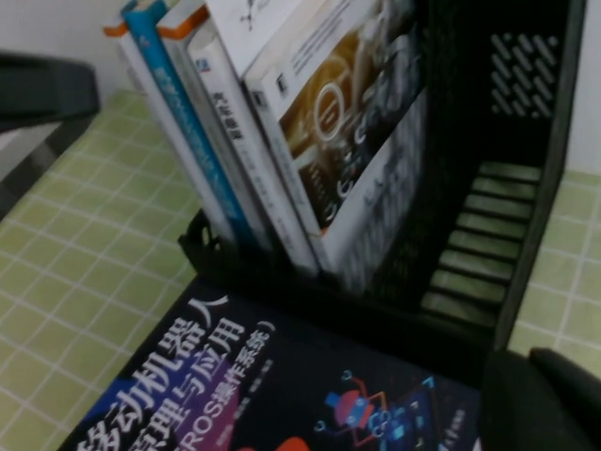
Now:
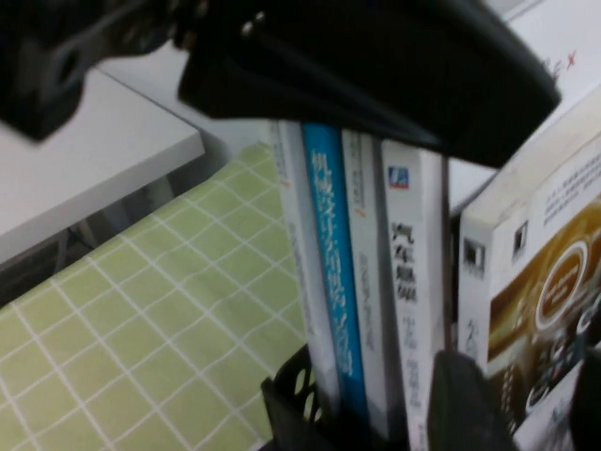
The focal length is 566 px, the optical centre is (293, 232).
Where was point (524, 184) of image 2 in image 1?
[275, 54]
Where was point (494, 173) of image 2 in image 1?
[260, 52]
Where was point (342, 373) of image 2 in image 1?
[230, 218]
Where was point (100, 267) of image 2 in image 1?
[21, 222]
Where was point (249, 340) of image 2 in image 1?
[164, 236]
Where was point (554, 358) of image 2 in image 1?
[346, 160]
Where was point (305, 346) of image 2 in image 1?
[200, 209]
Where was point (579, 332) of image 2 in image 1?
[359, 142]
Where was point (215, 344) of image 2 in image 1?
[138, 247]
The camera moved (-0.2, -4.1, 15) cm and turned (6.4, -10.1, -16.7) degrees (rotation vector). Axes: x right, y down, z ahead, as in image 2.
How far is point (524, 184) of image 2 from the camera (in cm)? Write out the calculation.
In image 1: (275, 54)
Lens distortion: small
With the camera's turn undone = (275, 54) rotated by (-6.4, 10.1, 16.7) degrees = (416, 135)
Shift in x = 416 - 524 = -108 px
Pixels from centre = 416 - 293 = 123 px
Depth = (focal length · move right - pixels from centre · move ahead) / shift = (566 · (-0.2) - 123 · 15) / (-108) = (-113.2 - 1845) / (-108) = -1958.2 / (-108) = 18.1 cm
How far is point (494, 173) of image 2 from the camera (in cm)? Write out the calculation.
In image 1: (260, 52)
Lens distortion: small
With the camera's turn undone = (260, 52) rotated by (-6.4, 10.1, 16.7) degrees = (402, 130)
Shift in x = 402 - 494 = -92 px
Pixels from centre = 402 - 293 = 109 px
Depth = (focal length · move right - pixels from centre · move ahead) / shift = (566 · (-0.2) - 109 · 15) / (-92) = (-113.2 - 1635) / (-92) = -1748.2 / (-92) = 19.0 cm
